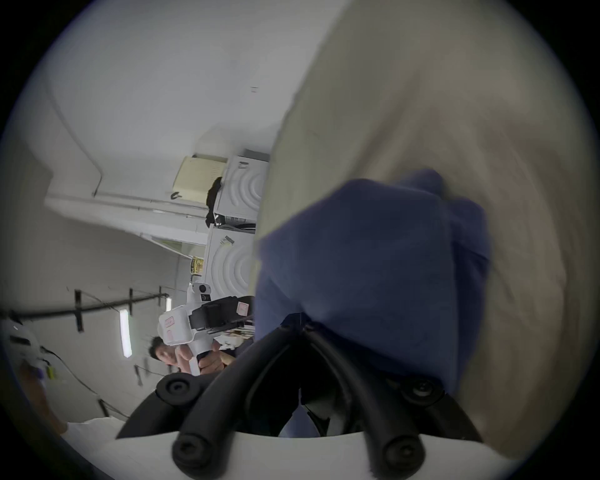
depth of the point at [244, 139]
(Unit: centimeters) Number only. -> 131.8
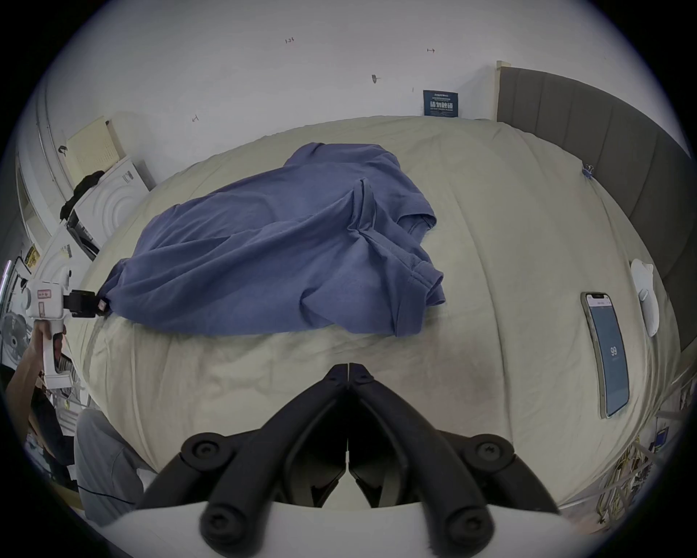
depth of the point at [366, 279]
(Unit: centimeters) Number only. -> 16.8
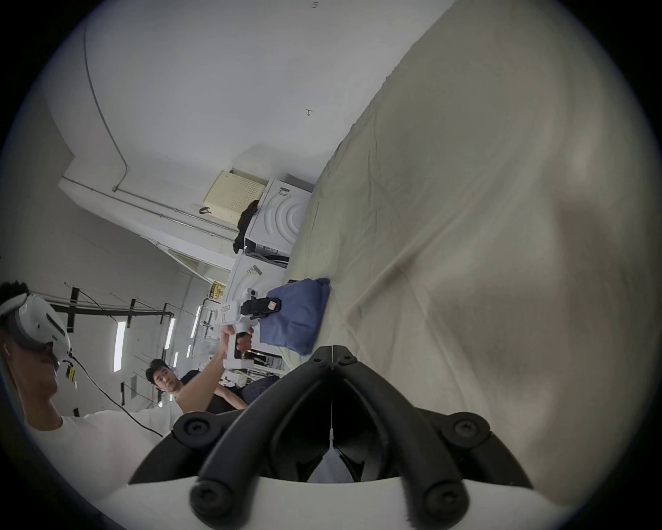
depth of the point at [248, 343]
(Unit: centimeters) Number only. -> 50.2
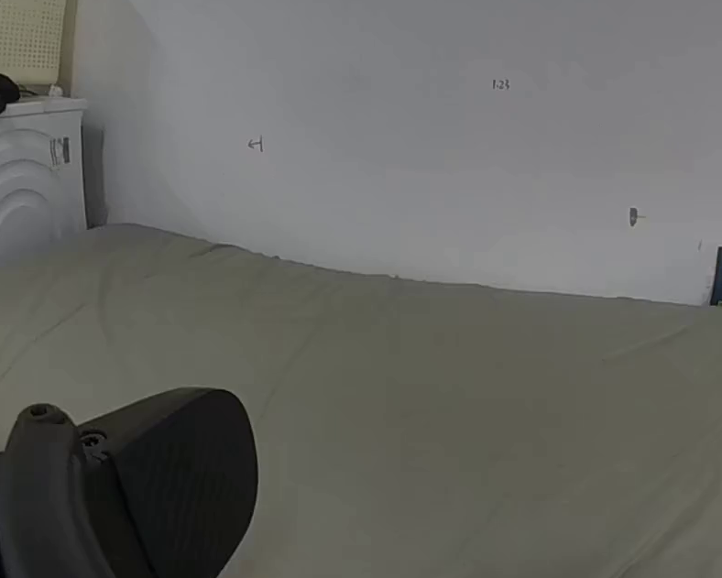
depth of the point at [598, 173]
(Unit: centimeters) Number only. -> 106.8
